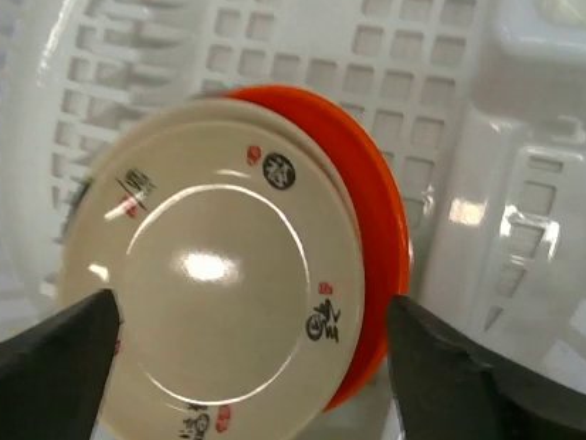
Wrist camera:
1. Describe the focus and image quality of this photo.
The photo is rather soft and low in detail, with the dark shapes near the bottom edge blurred.
2. I want to know how far the red-orange plate near <383, 230> is from the spot at pixel <280, 154>. (in metres)
0.053
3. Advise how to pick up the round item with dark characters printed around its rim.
Grip it firmly by the rim.
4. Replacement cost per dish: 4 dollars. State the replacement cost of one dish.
One dish costs 4 dollars to replace.
5. How far away does the point near <416, 39> sit from the point where this was shot in metres?
0.304
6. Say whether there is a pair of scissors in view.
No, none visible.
